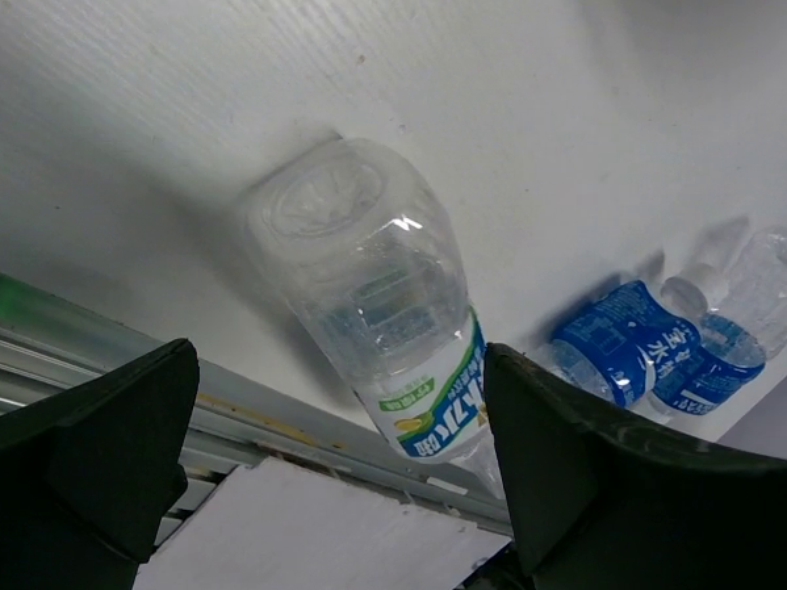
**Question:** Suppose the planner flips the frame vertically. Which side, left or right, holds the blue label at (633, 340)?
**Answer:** right

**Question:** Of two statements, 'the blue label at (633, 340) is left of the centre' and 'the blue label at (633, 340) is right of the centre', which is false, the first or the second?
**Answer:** the first

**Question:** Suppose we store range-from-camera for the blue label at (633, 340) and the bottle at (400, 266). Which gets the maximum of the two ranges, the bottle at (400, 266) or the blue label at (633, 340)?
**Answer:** the blue label

